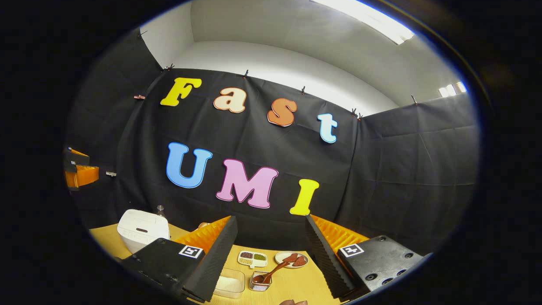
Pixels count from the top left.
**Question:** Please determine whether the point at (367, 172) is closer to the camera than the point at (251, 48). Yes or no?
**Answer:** Yes.

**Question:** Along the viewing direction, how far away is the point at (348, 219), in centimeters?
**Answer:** Approx. 82.9 centimetres.

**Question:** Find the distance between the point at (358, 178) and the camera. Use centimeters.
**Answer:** Approx. 95.1 centimetres.

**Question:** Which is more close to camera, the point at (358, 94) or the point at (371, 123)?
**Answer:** The point at (371, 123).

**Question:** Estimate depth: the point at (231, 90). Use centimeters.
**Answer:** Approx. 97.5 centimetres.

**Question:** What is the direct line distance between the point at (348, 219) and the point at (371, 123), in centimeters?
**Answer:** Approx. 96.7 centimetres.

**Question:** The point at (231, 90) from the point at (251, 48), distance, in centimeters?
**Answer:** Approx. 97.7 centimetres.

